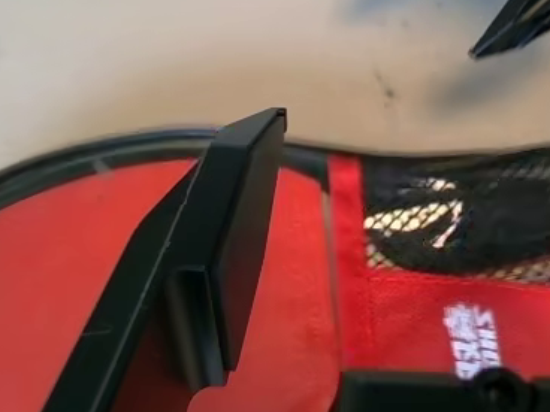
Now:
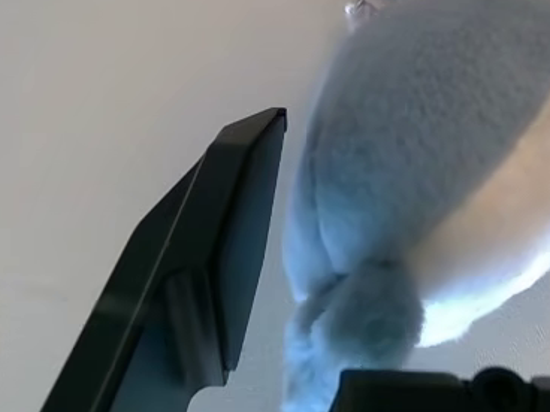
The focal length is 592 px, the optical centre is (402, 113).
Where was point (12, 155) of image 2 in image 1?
out of view
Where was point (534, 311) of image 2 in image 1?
out of view
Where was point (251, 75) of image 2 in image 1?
out of view
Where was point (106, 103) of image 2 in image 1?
out of view
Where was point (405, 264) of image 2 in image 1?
out of view
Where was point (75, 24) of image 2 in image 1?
out of view
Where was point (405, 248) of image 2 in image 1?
out of view
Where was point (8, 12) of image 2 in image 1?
out of view
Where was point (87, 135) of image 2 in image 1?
out of view
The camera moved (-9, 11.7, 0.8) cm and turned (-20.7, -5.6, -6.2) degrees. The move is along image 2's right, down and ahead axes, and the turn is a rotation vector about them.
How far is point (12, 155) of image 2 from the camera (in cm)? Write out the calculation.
Same point in image 1: out of view, so can't triangulate
Estimated depth ≈ 17.0 cm
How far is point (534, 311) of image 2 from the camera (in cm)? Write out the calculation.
Same point in image 1: out of view, so can't triangulate
Estimated depth ≈ 16.8 cm
